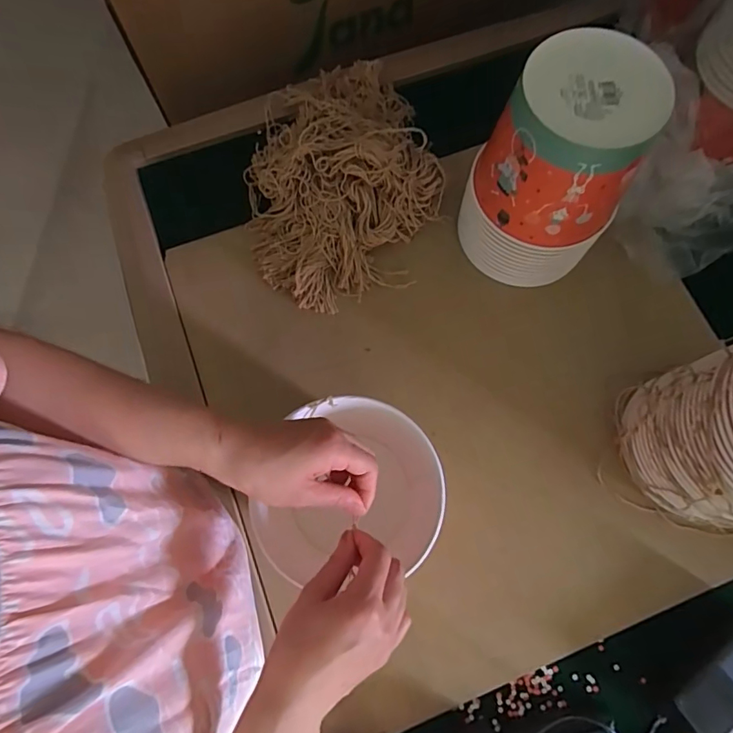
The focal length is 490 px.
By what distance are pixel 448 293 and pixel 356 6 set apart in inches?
20.54

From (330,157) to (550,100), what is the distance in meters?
0.249

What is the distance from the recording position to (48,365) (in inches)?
13.28

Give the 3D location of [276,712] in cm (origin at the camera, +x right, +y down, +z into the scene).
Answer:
(-5.5, 21.0, 29.6)

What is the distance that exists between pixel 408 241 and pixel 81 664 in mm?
525

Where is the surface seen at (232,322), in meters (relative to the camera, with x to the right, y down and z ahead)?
(-0.163, -0.053, 0.595)

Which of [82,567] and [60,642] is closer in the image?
[60,642]

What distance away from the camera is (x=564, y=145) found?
0.404 meters

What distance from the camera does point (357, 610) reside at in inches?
12.28

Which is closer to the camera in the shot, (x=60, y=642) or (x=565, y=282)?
(x=60, y=642)

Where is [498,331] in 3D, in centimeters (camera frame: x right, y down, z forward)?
(16.1, -4.2, 59.5)

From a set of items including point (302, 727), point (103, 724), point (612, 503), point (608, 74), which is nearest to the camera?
point (103, 724)

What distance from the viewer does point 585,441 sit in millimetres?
560

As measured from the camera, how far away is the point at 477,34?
2.265 ft

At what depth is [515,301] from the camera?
60.1 cm

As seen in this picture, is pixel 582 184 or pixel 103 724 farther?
pixel 582 184

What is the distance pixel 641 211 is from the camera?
58.1 cm

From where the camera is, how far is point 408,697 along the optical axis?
489 millimetres

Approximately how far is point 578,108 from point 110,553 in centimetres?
49.2

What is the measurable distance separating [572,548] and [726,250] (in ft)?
1.326

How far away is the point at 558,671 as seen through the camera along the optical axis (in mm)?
498

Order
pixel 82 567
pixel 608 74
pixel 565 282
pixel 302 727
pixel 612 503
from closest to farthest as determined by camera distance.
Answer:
pixel 82 567
pixel 302 727
pixel 608 74
pixel 612 503
pixel 565 282

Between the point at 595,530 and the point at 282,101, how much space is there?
659 mm
